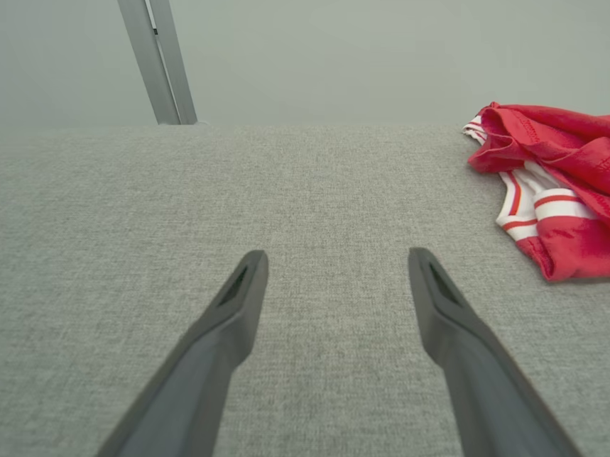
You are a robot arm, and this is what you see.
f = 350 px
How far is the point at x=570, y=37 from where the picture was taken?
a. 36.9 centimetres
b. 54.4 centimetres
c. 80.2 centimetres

b. 54.4 centimetres

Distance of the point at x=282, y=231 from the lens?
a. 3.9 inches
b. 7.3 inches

b. 7.3 inches

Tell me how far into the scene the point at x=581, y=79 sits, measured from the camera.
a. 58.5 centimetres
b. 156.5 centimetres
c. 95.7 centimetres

a. 58.5 centimetres

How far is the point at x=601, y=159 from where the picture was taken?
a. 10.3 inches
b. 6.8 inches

b. 6.8 inches

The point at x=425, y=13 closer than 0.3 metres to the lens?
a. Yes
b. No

b. No

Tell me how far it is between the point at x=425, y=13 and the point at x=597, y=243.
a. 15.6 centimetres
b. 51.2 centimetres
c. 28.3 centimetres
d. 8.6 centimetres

b. 51.2 centimetres

